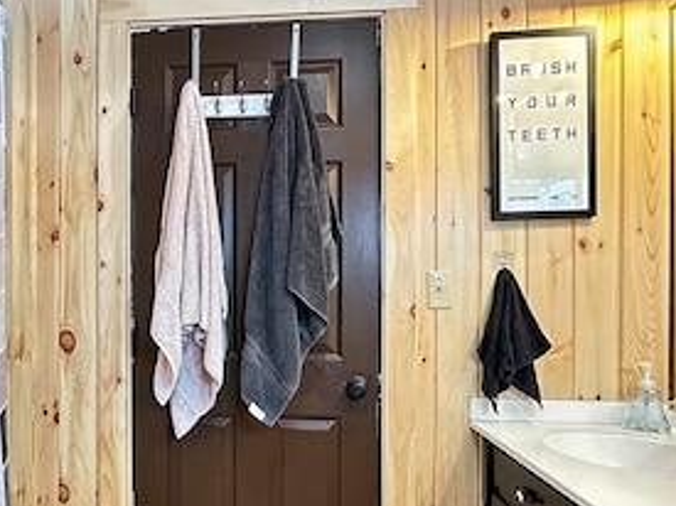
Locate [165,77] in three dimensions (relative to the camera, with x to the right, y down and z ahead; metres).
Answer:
(-0.56, -0.55, 2.37)

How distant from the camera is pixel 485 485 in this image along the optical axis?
2.25m

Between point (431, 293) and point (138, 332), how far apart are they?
3.03ft

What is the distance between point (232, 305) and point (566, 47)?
1.24 m

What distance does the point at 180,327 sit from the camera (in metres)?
2.16

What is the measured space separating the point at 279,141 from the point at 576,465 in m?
1.20

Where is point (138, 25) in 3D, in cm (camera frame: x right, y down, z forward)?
(-65, -72, 238)

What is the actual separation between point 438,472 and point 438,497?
0.08 meters

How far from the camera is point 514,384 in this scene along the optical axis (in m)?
2.25

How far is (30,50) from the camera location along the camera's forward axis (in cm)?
231

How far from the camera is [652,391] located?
221 cm

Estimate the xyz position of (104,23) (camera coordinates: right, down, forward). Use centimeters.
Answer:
(-76, -73, 237)

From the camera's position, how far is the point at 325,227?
223 centimetres

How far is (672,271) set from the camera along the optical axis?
2356 millimetres

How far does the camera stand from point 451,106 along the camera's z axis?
94.4 inches

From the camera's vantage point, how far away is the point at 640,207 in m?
2.38

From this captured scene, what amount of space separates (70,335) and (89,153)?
0.59 m

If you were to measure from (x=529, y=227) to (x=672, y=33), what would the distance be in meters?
0.67
